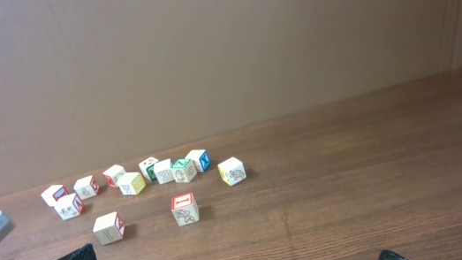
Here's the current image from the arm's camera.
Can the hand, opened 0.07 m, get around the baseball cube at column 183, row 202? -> yes
